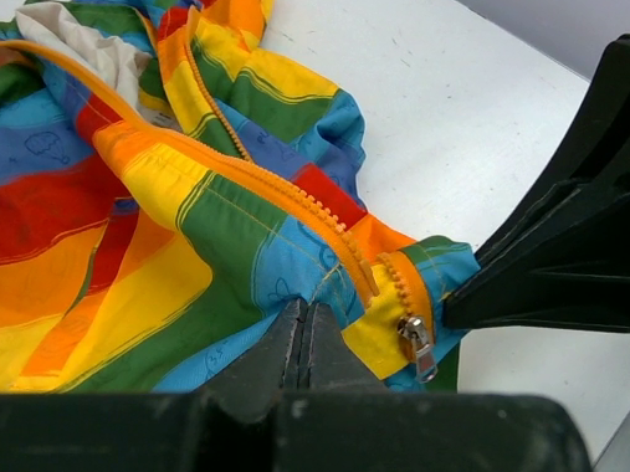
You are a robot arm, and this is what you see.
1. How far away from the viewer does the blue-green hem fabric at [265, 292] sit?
~154 millimetres
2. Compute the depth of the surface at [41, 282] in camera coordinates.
~286 millimetres
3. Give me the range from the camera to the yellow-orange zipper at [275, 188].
~166 millimetres
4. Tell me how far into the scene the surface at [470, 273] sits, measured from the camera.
~187 millimetres
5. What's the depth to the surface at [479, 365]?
~321 millimetres
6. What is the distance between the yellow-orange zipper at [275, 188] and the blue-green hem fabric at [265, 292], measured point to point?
~36 millimetres
